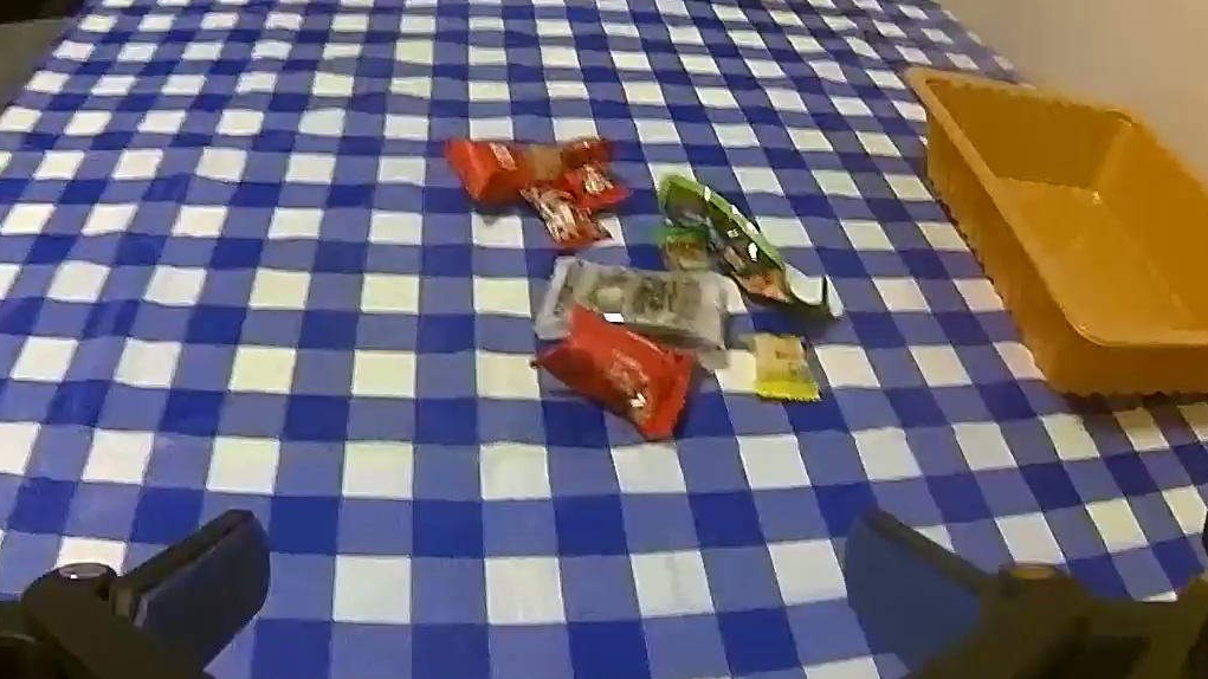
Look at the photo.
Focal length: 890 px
Question: Judging by the image, how wide do you think the red packet at (612, 363) is?
Options: 3 centimeters | 7 centimeters
Answer: 3 centimeters

Question: How long do you think the red packet at (612, 363) is?
Options: 9 centimeters | 6 centimeters
Answer: 6 centimeters

Question: distance camera the red packet at (612, 363)
Options: 36 centimeters | 16 centimeters | 11 centimeters | 24 centimeters
Answer: 36 centimeters

